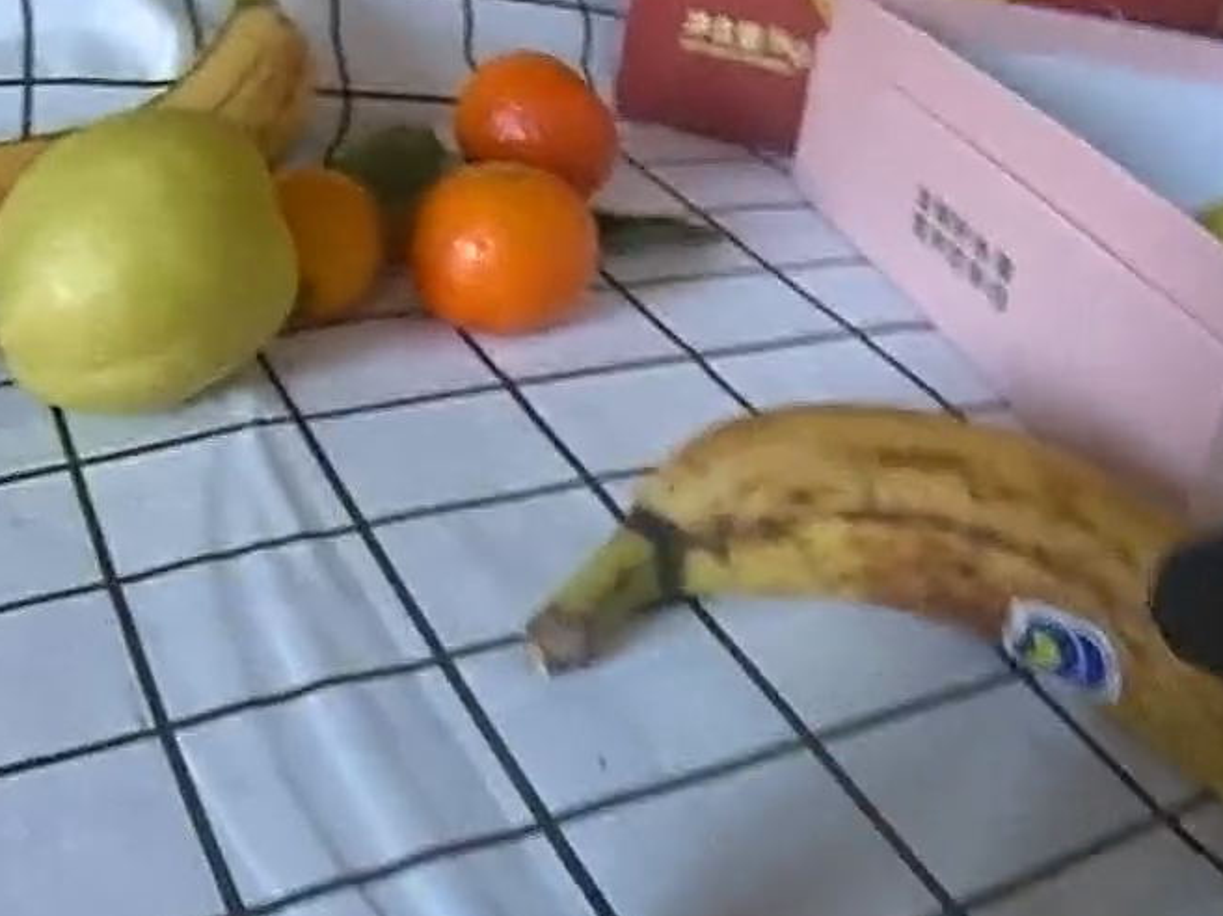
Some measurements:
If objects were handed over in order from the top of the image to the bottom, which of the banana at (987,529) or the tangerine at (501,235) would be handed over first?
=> the tangerine
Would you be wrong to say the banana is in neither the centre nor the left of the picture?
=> no
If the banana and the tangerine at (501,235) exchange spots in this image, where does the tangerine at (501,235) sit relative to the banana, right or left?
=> right
